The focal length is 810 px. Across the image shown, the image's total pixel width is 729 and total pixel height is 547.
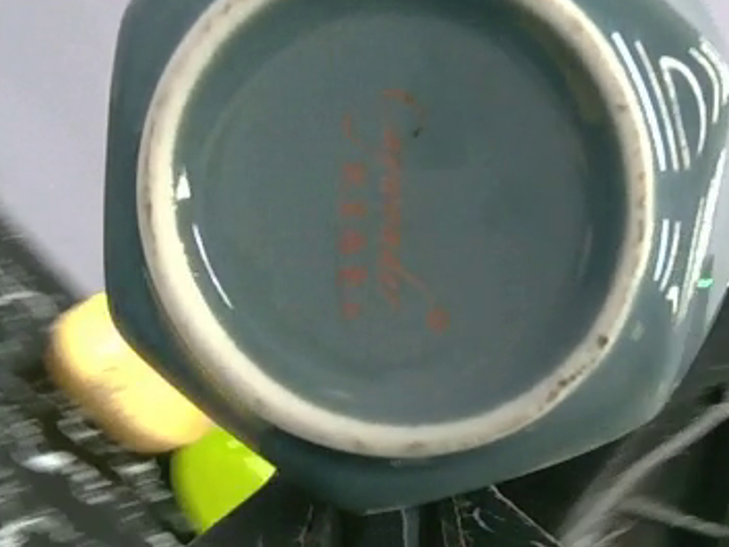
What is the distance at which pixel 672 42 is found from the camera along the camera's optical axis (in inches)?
2.89

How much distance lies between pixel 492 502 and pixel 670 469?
0.489 ft

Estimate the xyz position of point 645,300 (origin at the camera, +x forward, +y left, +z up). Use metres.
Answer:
(0.074, -0.026, -0.003)

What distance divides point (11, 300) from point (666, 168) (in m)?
0.671

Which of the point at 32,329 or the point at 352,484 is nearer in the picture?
the point at 352,484

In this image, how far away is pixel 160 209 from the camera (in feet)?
0.249

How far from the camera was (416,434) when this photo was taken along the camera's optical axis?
0.076m

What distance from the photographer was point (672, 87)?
0.240ft

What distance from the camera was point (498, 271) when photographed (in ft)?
0.254

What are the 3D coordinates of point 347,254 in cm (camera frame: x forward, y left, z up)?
(7.9, 0.2, 0.2)

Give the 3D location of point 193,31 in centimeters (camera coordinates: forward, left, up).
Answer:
(7.3, 1.5, 2.1)

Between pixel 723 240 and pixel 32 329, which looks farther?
pixel 32 329

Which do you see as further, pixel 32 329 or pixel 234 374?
pixel 32 329

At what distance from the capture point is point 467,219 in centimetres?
7.7

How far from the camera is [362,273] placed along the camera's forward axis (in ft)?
0.259

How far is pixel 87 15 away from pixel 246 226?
0.758 metres

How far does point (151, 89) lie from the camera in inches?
2.97

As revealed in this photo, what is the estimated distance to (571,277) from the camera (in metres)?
0.076

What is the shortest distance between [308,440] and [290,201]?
24 millimetres
